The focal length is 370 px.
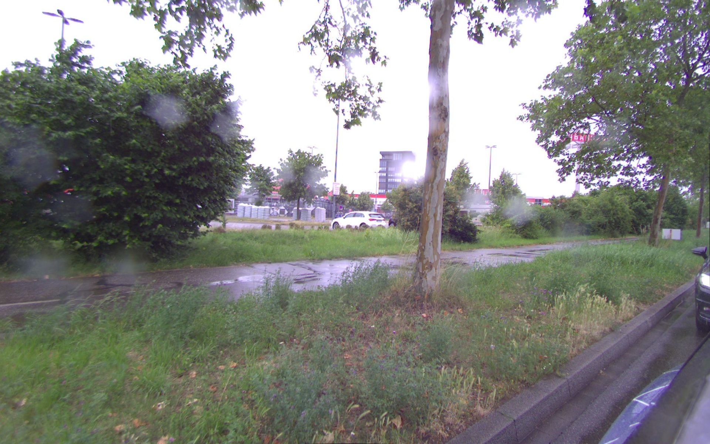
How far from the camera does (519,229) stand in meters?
23.5

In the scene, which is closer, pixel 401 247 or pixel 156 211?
pixel 401 247

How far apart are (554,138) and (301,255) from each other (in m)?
12.8

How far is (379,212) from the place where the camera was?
82.2ft

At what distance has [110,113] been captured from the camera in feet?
25.3

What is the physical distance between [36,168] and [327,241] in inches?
368

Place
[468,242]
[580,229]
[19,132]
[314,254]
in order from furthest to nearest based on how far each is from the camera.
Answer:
[580,229], [468,242], [314,254], [19,132]

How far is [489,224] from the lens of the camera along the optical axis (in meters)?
24.5

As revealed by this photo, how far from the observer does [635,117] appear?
13.0 meters

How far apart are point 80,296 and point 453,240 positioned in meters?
15.0

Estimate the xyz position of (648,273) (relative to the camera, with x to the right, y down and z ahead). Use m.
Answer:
(7.14, 1.30, 8.78)

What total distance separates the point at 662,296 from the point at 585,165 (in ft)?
35.2

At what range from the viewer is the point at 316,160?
3682 cm

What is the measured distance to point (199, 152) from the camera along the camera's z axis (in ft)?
28.7

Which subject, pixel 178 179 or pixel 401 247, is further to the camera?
pixel 178 179

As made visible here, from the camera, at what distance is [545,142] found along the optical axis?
14611 mm

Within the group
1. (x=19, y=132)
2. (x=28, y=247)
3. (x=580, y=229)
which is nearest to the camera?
(x=19, y=132)

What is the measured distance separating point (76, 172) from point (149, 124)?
189 centimetres

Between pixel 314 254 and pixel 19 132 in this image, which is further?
pixel 314 254

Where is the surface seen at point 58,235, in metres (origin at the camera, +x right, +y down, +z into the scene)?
(-6.33, 0.37, 7.96)

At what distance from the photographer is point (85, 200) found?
28.3 feet

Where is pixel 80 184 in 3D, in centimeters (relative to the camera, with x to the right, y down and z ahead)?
(-573, -68, 778)

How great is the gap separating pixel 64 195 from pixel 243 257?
434cm
